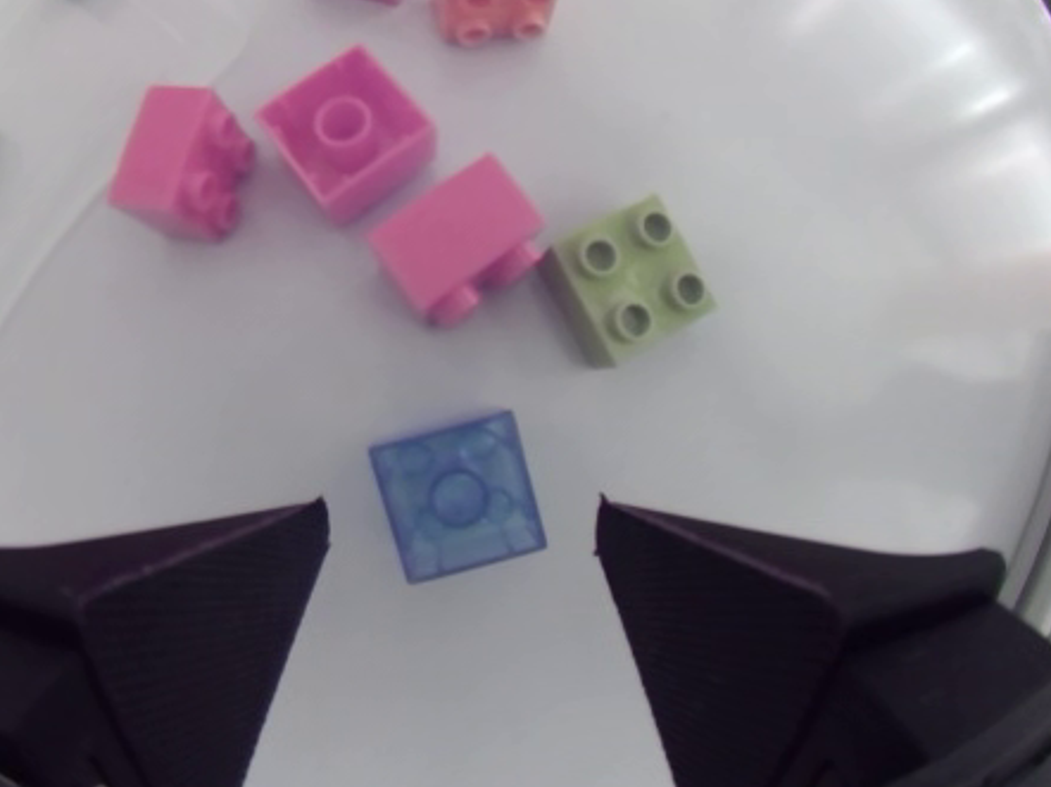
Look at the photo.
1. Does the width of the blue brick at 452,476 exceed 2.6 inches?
no
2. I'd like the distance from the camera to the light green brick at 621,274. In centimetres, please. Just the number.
11.7
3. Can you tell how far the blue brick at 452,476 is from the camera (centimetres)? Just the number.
11.3
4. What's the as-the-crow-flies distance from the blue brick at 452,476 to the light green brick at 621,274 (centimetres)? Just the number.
5.9
